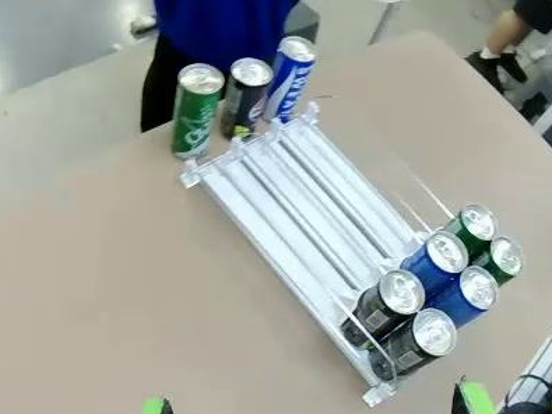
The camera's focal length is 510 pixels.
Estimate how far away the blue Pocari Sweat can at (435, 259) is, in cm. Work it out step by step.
Actual span ~ 5.1 cm
Opposite edges: (422, 246), (455, 279)
Span in pixels = sqrt((455 - 422)**2 + (279 - 246)**2) = 47 px
Distance = focal length * actual span / span in pixels = 510 * 5.1 / 47 = 55.3 cm
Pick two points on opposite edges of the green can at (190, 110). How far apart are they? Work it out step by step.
Actual span ~ 5.0 cm
Opposite edges: (175, 106), (214, 116)
Span in pixels = sqrt((214 - 175)**2 + (116 - 106)**2) = 40 px
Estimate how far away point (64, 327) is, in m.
0.53
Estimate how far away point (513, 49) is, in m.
2.28
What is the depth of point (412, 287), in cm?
52.7
